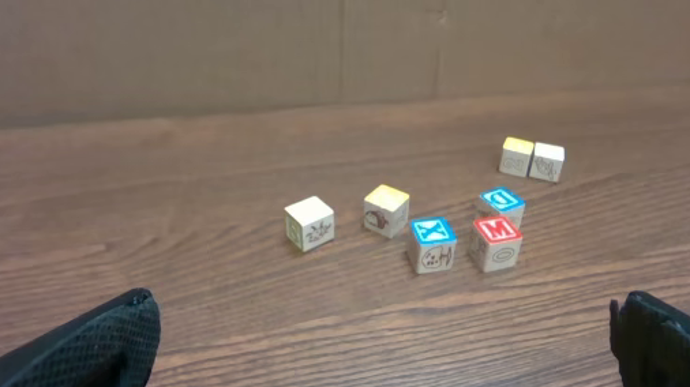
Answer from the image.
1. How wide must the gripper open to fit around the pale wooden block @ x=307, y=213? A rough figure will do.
Close to 4cm.
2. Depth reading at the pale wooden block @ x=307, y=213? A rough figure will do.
Estimated at 36cm.
